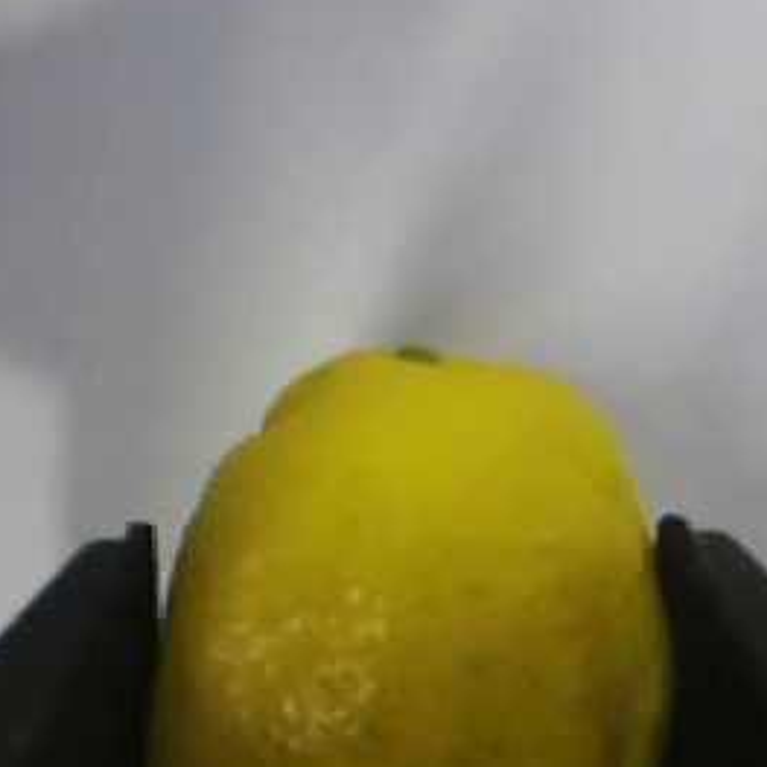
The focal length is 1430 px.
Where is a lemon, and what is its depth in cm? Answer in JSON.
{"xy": [409, 707], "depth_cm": 9.7}
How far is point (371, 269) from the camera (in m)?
0.15
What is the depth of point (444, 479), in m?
0.10
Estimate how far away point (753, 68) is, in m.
0.15
